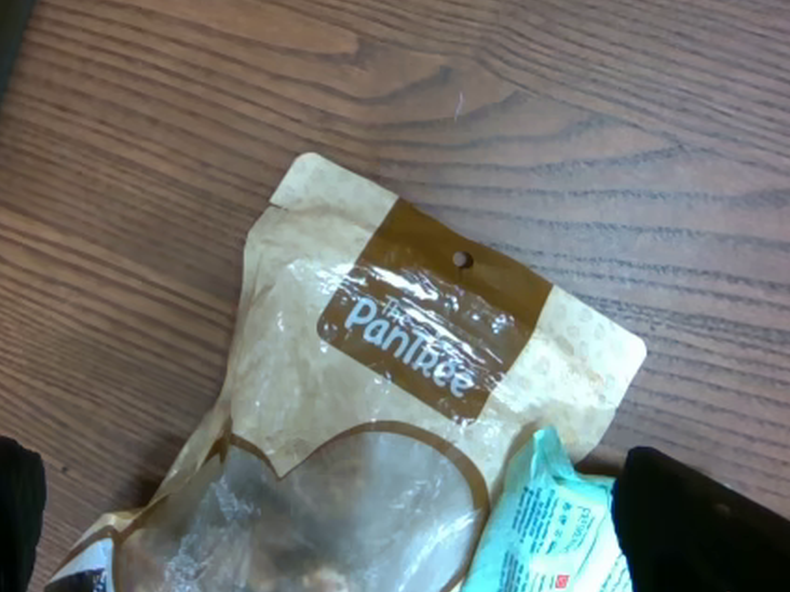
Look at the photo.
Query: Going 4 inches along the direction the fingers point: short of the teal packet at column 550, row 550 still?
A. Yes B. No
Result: B
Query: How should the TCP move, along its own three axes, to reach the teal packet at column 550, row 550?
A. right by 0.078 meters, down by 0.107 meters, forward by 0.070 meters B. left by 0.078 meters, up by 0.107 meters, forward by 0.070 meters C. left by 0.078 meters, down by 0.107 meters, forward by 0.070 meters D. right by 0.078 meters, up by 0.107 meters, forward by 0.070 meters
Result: A
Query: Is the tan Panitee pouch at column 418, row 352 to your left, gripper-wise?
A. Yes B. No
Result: B
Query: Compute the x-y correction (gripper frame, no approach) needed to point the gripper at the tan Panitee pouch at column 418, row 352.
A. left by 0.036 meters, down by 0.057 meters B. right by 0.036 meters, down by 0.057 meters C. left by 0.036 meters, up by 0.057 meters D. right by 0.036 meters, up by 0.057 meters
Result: B
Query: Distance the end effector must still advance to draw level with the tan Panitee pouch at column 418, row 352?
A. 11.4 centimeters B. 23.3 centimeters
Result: A
